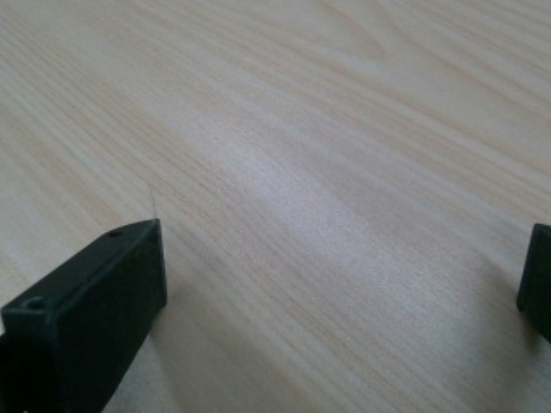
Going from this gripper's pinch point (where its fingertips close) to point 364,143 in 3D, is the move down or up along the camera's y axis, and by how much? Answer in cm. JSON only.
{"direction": "up", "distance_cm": 2.7}

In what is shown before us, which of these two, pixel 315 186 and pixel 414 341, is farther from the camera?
pixel 315 186

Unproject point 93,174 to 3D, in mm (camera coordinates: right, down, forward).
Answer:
(-57, -10, 123)

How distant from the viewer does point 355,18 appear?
147 mm

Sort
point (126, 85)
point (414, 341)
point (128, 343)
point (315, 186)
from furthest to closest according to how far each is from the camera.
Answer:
point (126, 85), point (315, 186), point (414, 341), point (128, 343)

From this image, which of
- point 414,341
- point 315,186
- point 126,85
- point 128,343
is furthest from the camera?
point 126,85

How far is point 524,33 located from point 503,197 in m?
0.076

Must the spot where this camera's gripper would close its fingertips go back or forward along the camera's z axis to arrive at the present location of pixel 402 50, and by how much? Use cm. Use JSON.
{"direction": "forward", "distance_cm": 2.6}

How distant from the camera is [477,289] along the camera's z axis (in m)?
0.096

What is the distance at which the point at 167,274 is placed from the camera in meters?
0.105

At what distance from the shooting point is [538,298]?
0.075m

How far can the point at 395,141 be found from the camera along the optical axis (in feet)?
0.391

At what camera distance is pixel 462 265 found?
0.100 metres

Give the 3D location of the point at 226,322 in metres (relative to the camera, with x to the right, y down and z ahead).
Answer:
(-0.013, 0.030, 0.098)

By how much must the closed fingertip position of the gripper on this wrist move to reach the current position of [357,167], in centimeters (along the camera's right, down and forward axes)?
(0.8, -1.9, 0.5)

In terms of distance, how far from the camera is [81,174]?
0.403ft

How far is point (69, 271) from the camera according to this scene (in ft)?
0.212

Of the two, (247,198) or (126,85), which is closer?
(247,198)

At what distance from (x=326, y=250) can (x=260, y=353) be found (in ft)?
0.106

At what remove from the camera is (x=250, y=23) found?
0.149 m

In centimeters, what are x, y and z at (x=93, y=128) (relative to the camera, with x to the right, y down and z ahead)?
(-6.1, -2.6, 13.1)

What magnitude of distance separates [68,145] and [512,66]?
158 millimetres

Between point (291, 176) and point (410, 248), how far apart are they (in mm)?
41

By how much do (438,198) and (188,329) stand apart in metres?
0.080

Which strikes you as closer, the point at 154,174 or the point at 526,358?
the point at 526,358

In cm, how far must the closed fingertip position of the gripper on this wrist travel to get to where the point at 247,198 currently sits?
2.7
